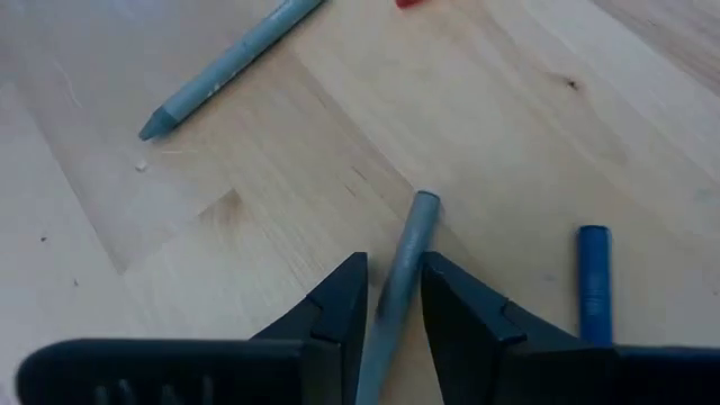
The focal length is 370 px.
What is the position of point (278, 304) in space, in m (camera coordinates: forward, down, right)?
(0.106, 0.029, -0.025)

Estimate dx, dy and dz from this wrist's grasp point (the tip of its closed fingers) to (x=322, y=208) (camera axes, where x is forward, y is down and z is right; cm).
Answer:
(0.3, -1.8, -2.3)

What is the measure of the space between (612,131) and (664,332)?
58 millimetres

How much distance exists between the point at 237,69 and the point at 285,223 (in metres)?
0.06

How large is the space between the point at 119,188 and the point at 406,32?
11.1 cm

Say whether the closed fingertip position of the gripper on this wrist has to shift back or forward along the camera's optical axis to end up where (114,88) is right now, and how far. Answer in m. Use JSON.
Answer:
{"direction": "forward", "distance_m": 0.022}

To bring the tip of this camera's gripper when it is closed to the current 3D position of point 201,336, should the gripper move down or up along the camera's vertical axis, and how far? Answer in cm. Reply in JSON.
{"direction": "down", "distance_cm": 1.9}

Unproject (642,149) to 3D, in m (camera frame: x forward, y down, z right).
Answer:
(0.106, -0.017, 0.083)

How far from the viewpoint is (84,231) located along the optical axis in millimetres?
119

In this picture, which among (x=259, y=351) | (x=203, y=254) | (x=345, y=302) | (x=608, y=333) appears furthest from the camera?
(x=203, y=254)

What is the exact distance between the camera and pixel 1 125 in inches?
5.22

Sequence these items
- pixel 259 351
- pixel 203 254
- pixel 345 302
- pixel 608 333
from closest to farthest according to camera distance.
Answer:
pixel 259 351
pixel 345 302
pixel 608 333
pixel 203 254

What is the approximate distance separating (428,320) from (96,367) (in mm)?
75

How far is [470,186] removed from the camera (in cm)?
10.9

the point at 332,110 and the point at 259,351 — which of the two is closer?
the point at 259,351

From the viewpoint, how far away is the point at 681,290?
0.315ft

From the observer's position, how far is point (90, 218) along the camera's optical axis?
0.392 feet

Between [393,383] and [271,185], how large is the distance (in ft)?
0.22

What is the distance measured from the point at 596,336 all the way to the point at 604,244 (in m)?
0.02

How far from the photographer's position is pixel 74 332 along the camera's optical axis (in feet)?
0.36

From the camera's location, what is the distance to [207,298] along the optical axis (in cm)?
10.9

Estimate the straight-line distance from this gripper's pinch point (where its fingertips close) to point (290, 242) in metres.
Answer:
0.03

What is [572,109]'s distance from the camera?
0.11 metres

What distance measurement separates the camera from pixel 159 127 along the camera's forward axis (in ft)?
0.40

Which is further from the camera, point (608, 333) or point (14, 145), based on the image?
point (14, 145)

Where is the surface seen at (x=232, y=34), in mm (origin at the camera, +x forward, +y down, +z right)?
(132, -63, -48)
